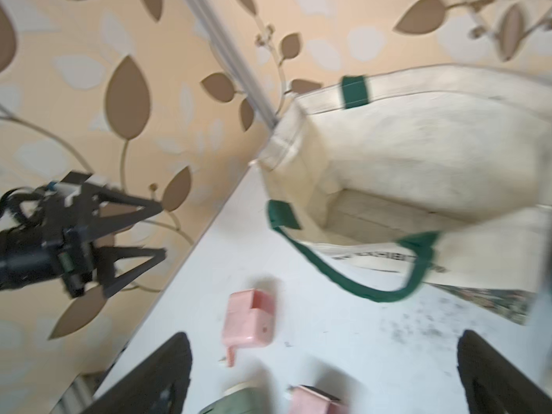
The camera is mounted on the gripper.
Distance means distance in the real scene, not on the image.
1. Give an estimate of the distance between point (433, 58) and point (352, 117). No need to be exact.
18 centimeters
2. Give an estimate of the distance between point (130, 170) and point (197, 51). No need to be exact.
31 centimeters
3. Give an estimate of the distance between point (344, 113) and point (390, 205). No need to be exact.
20 centimeters
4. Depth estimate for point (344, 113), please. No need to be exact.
37 centimeters
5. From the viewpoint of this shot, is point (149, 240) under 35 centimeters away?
Nope
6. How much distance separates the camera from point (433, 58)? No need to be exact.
40 centimeters
